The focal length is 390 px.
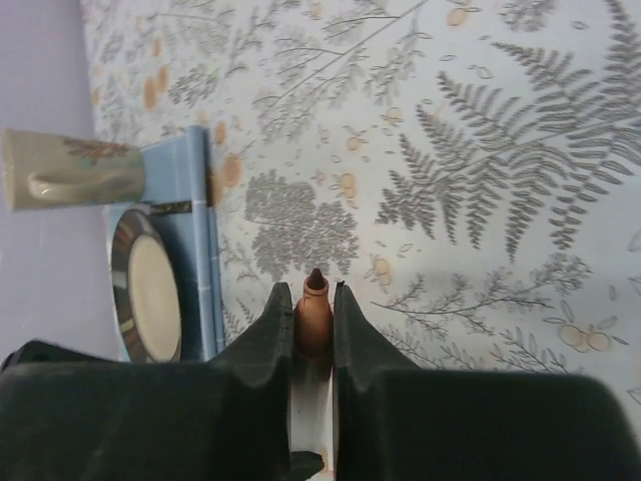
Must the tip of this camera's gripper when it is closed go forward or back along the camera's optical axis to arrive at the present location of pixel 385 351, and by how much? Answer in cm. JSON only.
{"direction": "back", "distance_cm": 6.3}

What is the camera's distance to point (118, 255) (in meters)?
0.533

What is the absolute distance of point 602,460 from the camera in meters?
0.030

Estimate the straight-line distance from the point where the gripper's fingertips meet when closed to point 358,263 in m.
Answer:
0.110

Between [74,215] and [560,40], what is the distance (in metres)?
0.717

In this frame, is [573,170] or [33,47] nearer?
[573,170]

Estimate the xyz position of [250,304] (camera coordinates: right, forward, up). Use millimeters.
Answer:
(-63, 354, -53)

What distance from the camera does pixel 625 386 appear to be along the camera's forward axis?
0.158 meters

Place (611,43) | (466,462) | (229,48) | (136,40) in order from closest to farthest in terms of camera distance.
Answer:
(466,462) < (611,43) < (229,48) < (136,40)

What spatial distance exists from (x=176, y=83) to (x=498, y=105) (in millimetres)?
350

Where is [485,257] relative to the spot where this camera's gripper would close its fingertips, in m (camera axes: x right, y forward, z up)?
(0.083, 0.046, 0.013)

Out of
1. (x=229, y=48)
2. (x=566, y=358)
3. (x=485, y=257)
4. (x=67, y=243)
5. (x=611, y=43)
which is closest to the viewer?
(x=611, y=43)

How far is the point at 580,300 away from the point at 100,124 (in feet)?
2.234

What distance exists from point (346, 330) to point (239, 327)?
290mm

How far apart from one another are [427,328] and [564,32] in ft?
0.507

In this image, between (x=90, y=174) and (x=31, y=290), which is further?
(x=31, y=290)

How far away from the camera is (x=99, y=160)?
461 mm

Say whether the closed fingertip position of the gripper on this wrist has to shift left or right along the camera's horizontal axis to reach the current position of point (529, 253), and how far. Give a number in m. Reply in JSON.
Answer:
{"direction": "right", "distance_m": 0.097}

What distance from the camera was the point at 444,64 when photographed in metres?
0.200

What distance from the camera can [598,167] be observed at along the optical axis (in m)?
0.158

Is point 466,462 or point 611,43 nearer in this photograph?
point 466,462

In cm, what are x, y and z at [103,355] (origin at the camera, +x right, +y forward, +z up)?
(-38.7, 69.5, -19.6)

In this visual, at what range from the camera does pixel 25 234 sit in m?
0.614

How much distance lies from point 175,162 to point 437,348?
34.0cm

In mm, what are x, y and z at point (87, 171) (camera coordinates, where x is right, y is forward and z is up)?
(-266, 445, 83)

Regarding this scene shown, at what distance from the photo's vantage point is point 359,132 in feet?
0.806

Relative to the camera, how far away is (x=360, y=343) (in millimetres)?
91
